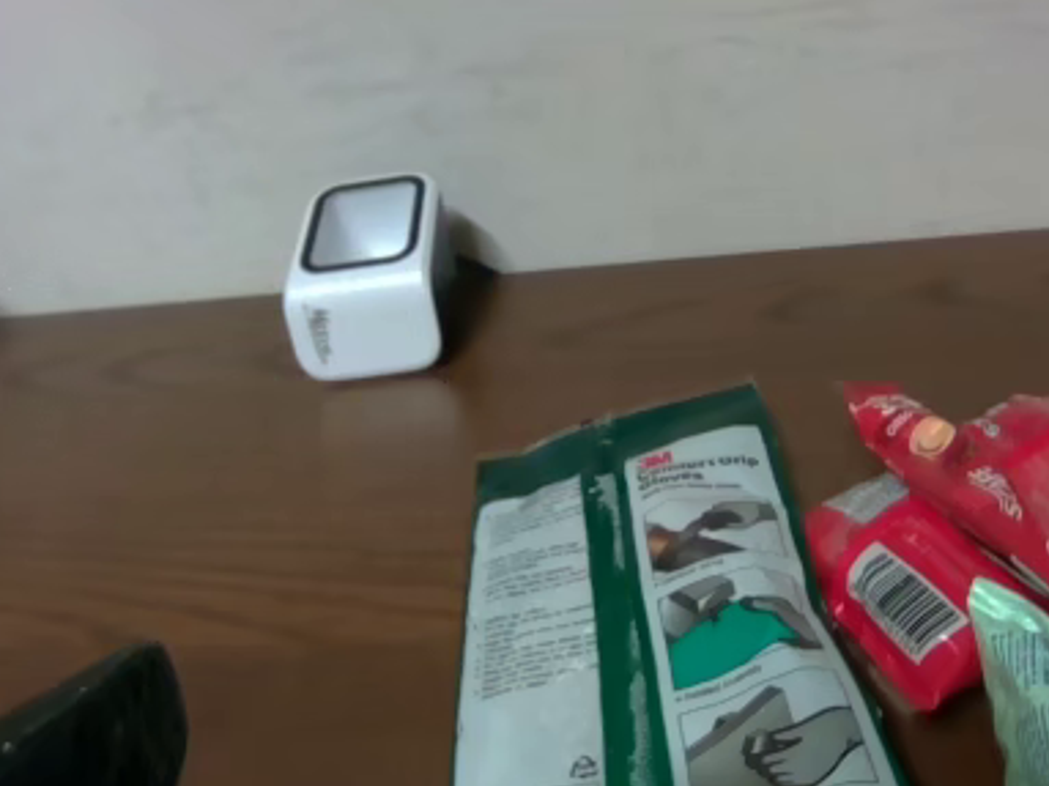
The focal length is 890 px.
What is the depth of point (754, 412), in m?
0.391
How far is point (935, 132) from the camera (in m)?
0.560
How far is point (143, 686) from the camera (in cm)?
8.4
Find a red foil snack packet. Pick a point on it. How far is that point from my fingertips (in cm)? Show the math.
Where the fingertips would meet: at (614, 714), depth: about 9.5 cm
Red foil snack packet: at (902, 565), depth: about 29.0 cm
Ahead = object depth - fingertip depth = 29.0 - 9.5 = 19.5 cm
Right of the fingertips: about 9.4 cm
Down from the fingertips: about 2.3 cm
Straight-line distance = sqrt(ahead^2 + right^2 + down^2) = sqrt(19.5^2 + 9.4^2 + 2.3^2) = 21.8 cm
